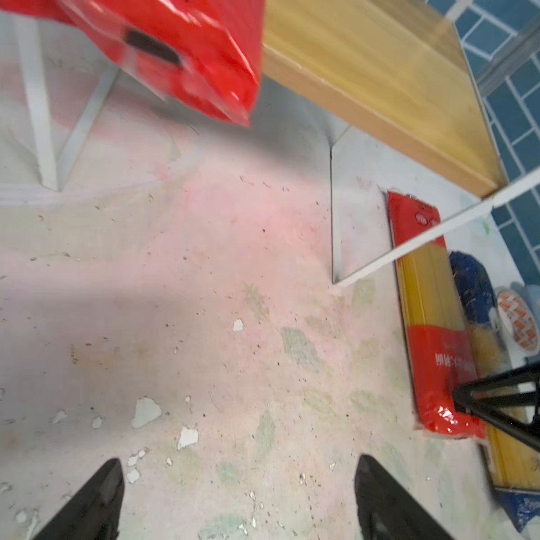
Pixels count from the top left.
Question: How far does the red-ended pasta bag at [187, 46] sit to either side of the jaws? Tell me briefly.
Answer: 1.6 cm left.

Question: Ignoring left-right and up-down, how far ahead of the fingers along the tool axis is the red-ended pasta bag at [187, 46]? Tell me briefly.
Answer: 5.1 cm along the approach axis.

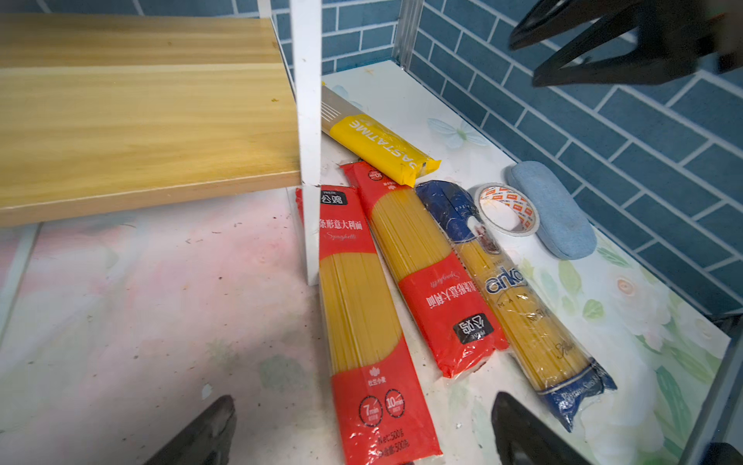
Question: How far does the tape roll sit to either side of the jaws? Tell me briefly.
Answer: 19.5 cm right.

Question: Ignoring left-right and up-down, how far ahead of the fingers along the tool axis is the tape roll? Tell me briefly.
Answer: 31.8 cm along the approach axis.

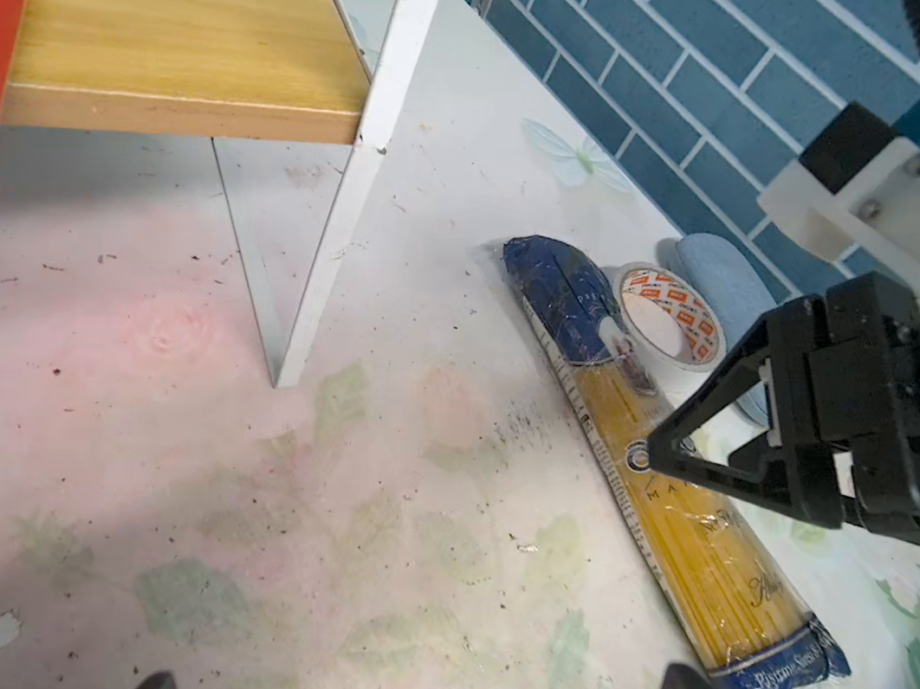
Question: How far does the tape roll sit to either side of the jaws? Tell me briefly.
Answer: 18.6 cm right.

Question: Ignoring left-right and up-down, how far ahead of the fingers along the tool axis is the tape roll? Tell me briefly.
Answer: 32.7 cm along the approach axis.

